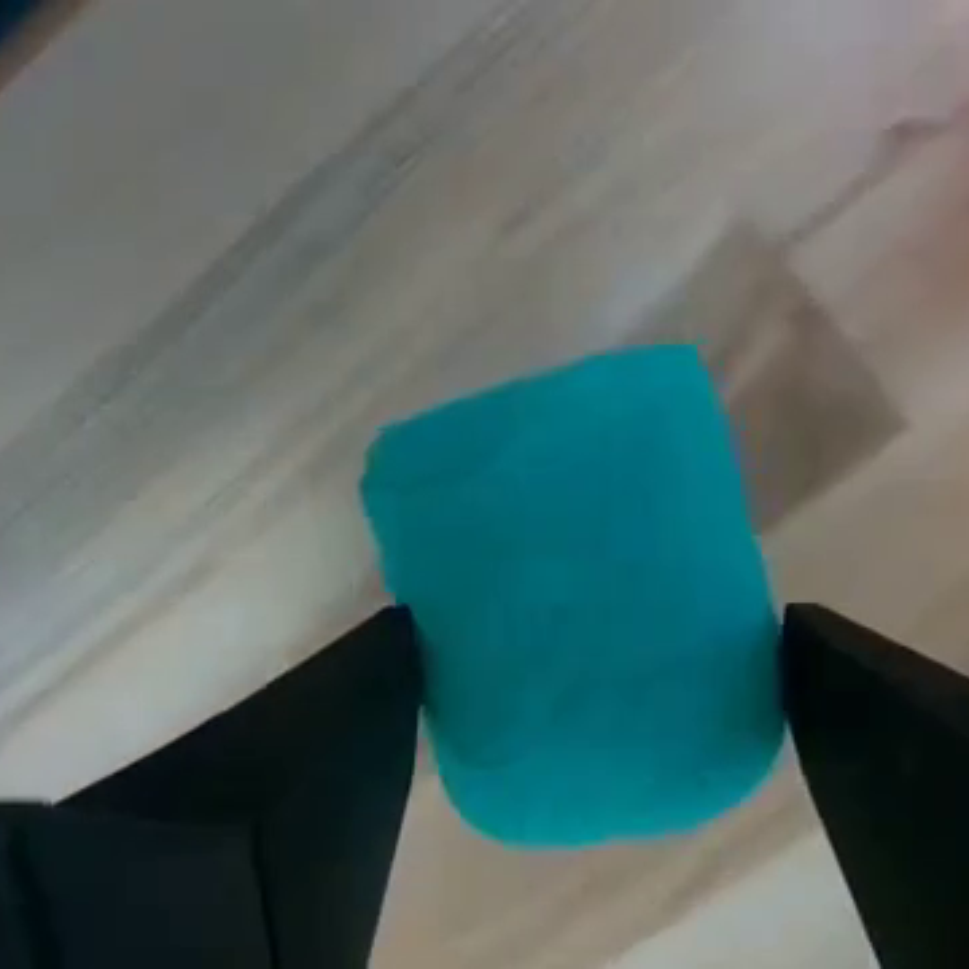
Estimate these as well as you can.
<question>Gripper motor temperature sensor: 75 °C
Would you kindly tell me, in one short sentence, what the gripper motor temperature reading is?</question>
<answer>The gripper motor temperature reading is 75 °C.</answer>
<question>Tell me the sideways distance I'd have to cover to line up with the spot located at <580, 633>. (in cm) Answer in a sentence.</question>
<answer>Lining my fingers up with the spot located at <580, 633> takes a sideways move of 0.4 cm to the left.</answer>
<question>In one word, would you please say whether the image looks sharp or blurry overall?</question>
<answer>Blurry</answer>
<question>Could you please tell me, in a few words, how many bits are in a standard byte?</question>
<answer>Eight bits</answer>
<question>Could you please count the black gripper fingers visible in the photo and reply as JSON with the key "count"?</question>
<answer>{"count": 2}</answer>
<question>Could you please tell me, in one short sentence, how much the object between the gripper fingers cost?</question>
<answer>I can't tell its price from the photo.</answer>
